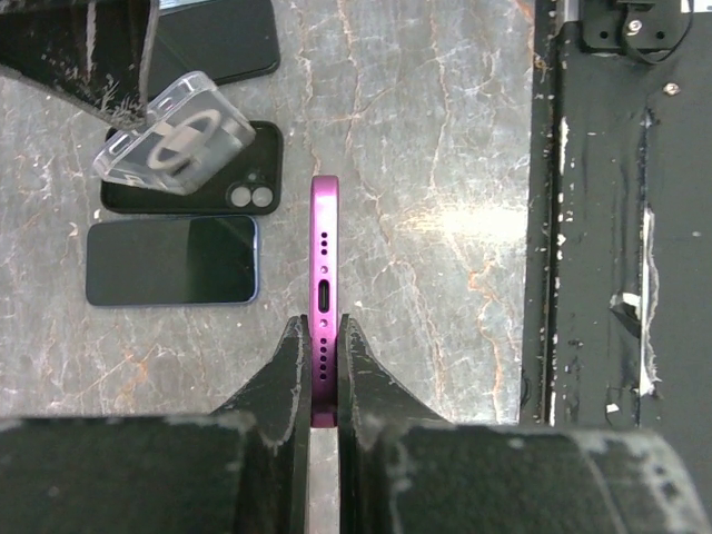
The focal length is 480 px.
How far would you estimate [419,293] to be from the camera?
1.225 ft

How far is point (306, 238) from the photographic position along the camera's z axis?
0.383 m

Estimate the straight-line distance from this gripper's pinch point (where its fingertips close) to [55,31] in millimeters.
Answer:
143

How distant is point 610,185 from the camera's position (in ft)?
1.215

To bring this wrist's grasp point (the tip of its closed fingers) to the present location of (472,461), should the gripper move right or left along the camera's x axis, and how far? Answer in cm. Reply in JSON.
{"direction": "right", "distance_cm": 1.7}

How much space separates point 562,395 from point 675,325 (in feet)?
0.313

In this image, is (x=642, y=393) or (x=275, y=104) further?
(x=275, y=104)

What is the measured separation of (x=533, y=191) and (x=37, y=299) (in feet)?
1.364

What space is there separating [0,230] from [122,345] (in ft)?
0.501

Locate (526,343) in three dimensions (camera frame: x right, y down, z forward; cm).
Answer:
(12.8, 5.7, 36.7)

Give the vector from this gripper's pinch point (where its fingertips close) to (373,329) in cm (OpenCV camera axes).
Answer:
(2.2, 3.0, 22.4)

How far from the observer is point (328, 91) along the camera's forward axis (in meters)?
0.393

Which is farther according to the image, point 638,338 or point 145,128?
point 638,338

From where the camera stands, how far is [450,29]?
391mm

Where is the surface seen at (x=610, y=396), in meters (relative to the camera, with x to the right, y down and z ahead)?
(0.184, 0.095, 0.356)

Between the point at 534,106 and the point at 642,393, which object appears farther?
the point at 534,106

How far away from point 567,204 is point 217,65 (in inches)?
11.88

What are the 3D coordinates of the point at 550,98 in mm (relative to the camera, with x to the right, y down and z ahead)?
(151, -132, 382)

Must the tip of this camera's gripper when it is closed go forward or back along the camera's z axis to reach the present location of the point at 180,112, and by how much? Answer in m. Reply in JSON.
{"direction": "forward", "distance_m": 0.094}

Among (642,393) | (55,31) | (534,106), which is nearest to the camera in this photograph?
(55,31)

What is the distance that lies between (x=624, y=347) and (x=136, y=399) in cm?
37.8

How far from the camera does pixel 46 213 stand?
39.9 cm

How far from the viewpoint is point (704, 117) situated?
368mm

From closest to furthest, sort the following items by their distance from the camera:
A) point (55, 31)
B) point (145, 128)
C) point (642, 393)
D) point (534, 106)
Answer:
1. point (55, 31)
2. point (145, 128)
3. point (642, 393)
4. point (534, 106)

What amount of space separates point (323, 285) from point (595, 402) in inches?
12.16

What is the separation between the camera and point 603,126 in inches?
14.75

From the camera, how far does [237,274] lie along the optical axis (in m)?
0.376
